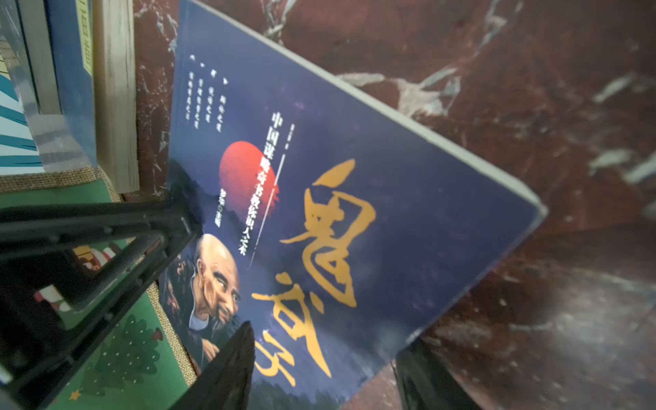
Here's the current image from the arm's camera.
Camera-to-point (476,369) range?

Roughly 84 mm

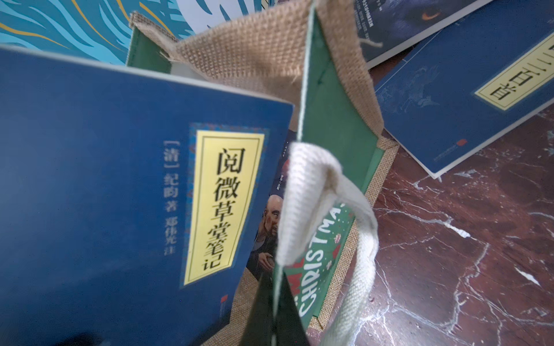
Camera-to-point (143,101) range?

Roughly 62 mm

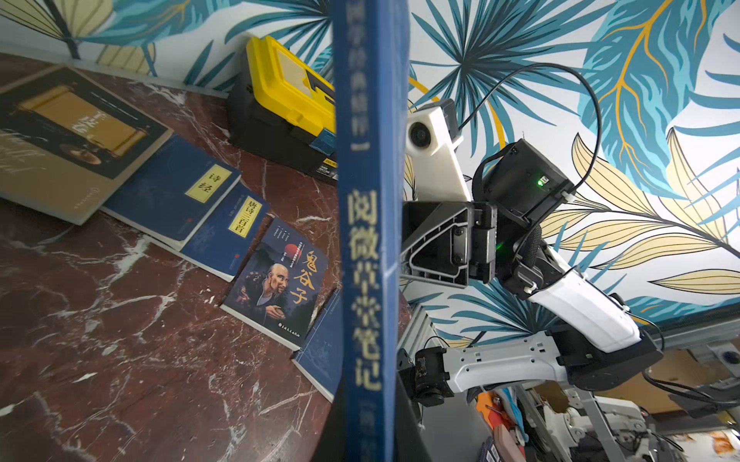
Camera-to-point (494,24) range?

Roughly 609 mm

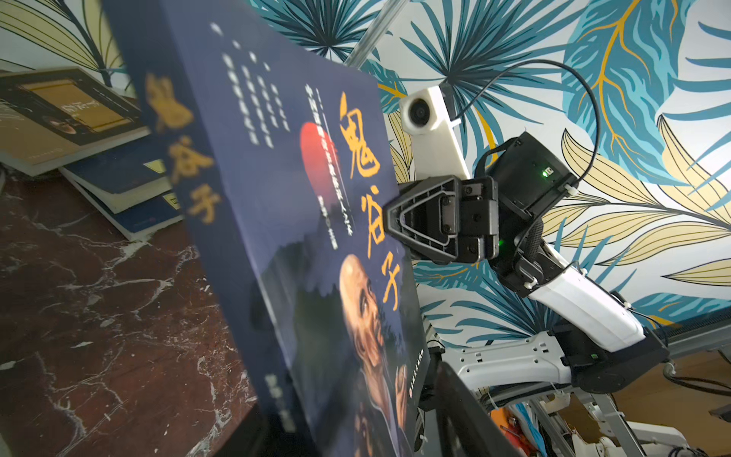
Camera-to-point (204,374) range?

Roughly 348 mm

